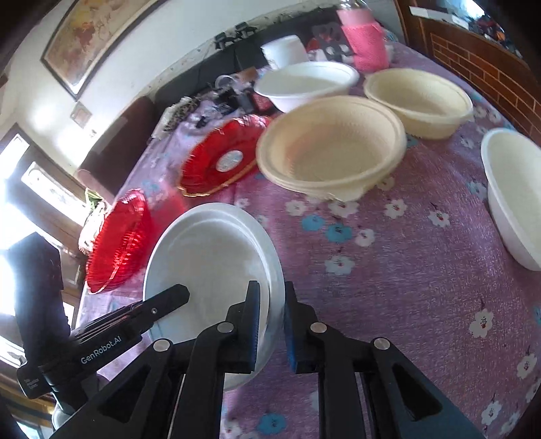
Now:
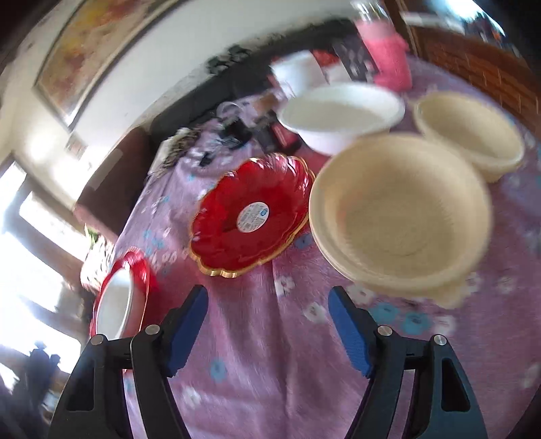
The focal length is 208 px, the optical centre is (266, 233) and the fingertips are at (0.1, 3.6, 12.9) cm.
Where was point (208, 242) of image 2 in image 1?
[192, 178]
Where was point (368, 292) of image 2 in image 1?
[301, 207]
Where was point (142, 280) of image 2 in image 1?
[138, 212]
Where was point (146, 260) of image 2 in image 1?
[143, 198]
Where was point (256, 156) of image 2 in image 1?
[238, 117]
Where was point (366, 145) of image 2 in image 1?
[314, 103]
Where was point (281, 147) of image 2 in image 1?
[258, 110]
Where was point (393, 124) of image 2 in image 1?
[343, 89]
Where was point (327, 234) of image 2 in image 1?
[270, 163]
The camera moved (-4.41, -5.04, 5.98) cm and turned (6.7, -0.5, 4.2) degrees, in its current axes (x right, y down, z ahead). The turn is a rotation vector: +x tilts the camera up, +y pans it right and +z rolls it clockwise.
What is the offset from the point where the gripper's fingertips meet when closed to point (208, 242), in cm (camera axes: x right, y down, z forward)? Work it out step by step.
In image 1: (192, 178)
Lens distortion: too large to triangulate
Estimated depth ≈ 24.7 cm
Right of the camera ≈ -7.1 cm
Down from the camera ≈ 1.1 cm
Offset = (right, down, depth) - fingertips = (-7.1, 1.1, 24.7) - (0.1, 3.6, 12.9) = (-7.2, -2.5, 11.8) cm
Would the fingertips close on that exact spot? no
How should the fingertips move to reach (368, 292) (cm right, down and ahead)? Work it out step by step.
In image 1: (301, 207)
Lens distortion: too large to triangulate
Estimated depth ≈ 14.3 cm
Right of the camera ≈ 7.8 cm
Down from the camera ≈ 4.6 cm
Offset = (right, down, depth) - fingertips = (7.8, 4.6, 14.3) - (0.1, 3.6, 12.9) = (7.7, 1.0, 1.4) cm
Would the fingertips close on that exact spot? no
